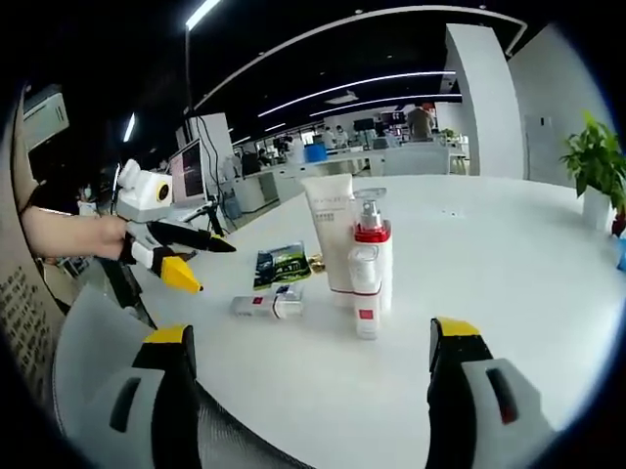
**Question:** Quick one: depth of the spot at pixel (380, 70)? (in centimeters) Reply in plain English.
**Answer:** 312.2 cm.

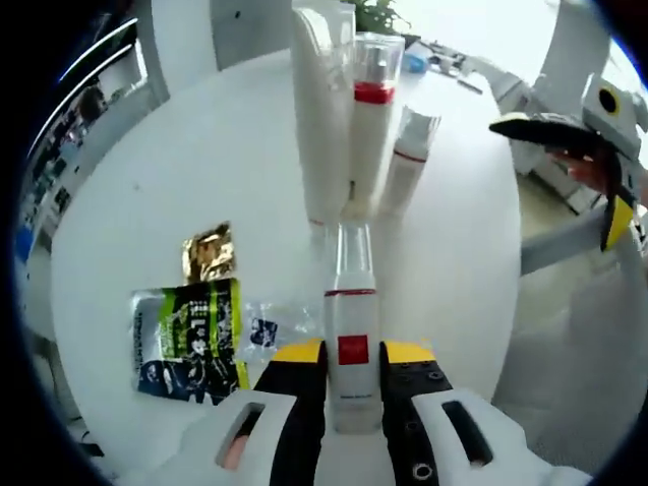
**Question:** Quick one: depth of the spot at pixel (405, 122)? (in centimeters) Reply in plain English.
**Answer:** 12.9 cm.

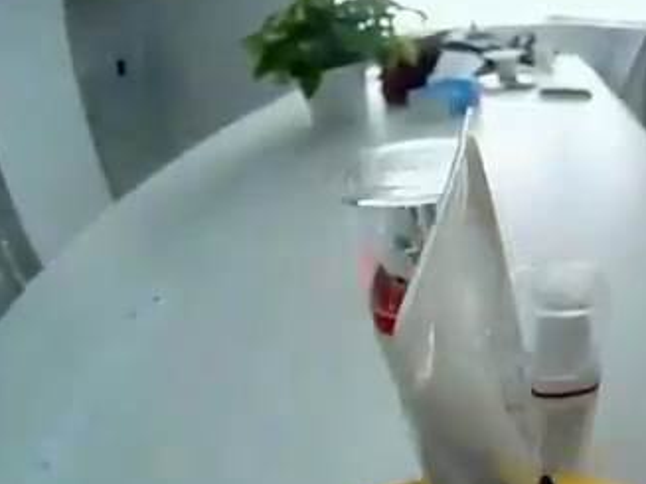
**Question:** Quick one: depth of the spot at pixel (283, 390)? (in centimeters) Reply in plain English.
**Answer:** 28.2 cm.

